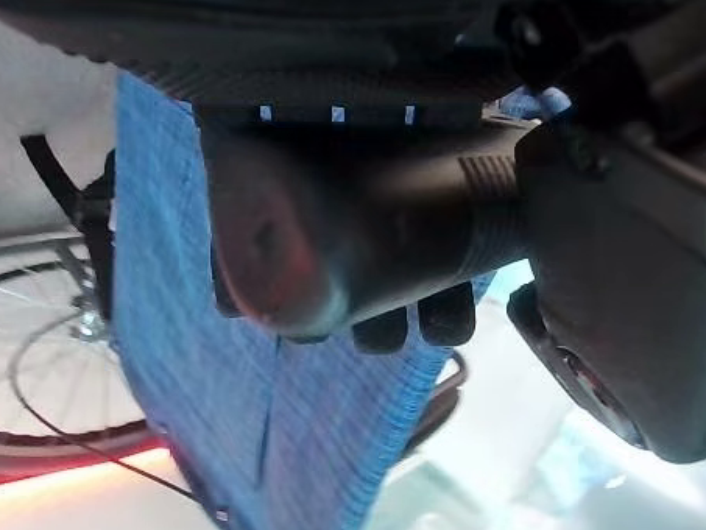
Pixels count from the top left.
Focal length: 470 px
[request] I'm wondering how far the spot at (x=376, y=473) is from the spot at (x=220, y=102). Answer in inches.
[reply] Roughly 7.3 inches.
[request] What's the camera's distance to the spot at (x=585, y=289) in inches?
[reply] About 2.9 inches from the camera.
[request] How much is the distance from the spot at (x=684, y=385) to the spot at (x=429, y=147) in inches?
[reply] roughly 2.2 inches
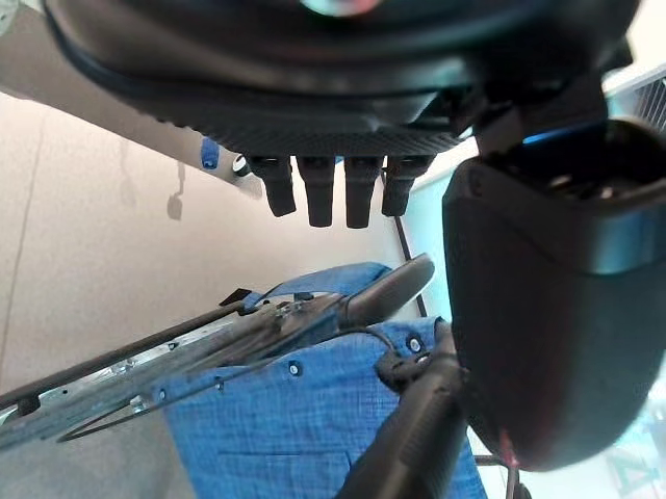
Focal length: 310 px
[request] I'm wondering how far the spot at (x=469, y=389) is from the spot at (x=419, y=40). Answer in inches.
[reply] Roughly 3.0 inches.
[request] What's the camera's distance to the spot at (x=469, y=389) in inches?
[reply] About 3.1 inches from the camera.
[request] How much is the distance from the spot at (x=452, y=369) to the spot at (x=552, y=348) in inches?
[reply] roughly 3.1 inches
